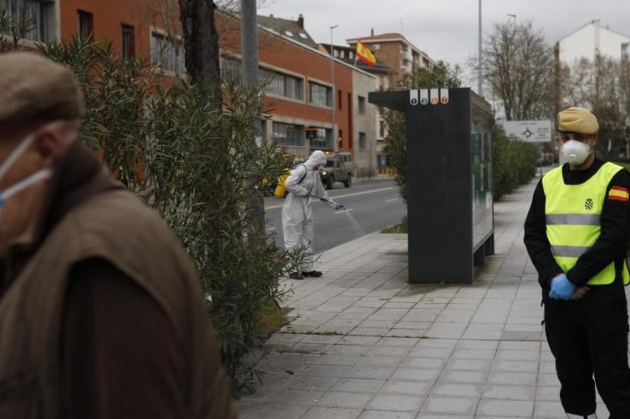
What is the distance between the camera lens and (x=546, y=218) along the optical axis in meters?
4.27

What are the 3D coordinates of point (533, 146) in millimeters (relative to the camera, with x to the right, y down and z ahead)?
(14774, -4266, 55574)

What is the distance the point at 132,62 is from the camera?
16.5ft

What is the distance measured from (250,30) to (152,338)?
815cm

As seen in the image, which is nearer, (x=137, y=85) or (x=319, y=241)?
(x=137, y=85)

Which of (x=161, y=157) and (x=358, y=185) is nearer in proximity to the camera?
(x=161, y=157)

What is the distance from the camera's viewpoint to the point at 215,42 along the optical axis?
776 centimetres

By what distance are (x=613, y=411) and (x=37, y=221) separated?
10.9ft

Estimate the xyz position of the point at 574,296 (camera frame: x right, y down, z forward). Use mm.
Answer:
(1269, 427, 4009)

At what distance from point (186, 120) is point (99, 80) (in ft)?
1.91

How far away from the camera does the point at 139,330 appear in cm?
133

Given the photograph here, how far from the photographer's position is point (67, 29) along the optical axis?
29.0 m

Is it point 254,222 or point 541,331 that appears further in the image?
point 541,331

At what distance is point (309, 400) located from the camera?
18.7 ft

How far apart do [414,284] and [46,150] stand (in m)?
9.75

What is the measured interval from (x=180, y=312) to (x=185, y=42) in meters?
6.49

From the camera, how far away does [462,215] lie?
421 inches

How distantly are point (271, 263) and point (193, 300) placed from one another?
14.0ft

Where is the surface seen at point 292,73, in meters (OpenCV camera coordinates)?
(-1.46, -9.09, 55.22)

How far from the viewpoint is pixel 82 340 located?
4.45 ft

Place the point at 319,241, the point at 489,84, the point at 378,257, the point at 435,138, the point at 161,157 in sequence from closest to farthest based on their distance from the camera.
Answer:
the point at 161,157 → the point at 435,138 → the point at 378,257 → the point at 319,241 → the point at 489,84

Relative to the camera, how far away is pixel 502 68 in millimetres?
51024

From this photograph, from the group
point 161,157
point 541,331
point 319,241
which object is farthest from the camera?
point 319,241
